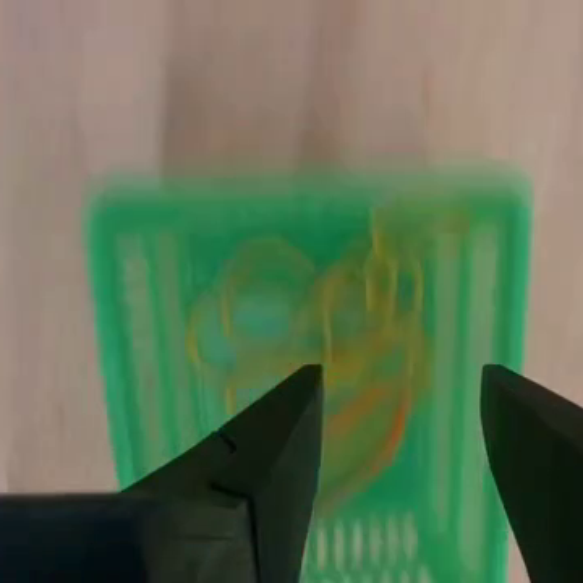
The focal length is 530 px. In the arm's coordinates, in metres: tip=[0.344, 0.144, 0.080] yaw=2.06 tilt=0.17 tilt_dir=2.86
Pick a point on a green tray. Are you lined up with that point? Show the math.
Green tray: at (353, 272)
Going straight down, the gripper lands at: (361, 290)
Offset right in the picture ≈ -0.003 m
Offset up in the picture ≈ 0.006 m
Picture right, in the arm's axes = (cos(yaw), sin(yaw)) = (cos(2.06), sin(2.06)) = (-0.470, 0.883)
Picture up, in the arm's axes = (-sin(yaw), cos(yaw)) = (-0.883, -0.470)
Move = offset right · picture right + offset up · picture up = -0.003 · (-0.470, 0.883) + 0.006 · (-0.883, -0.470) = (-0.004, -0.005) m
Goal = tip + move = (0.344, 0.144) + (-0.004, -0.005) = (0.340, 0.139) m
Distance to move = √((-0.004)² + (-0.005)²) = 0.006 m
Lined up (within 0.02 m)? 0.006 < 0.02, so yes
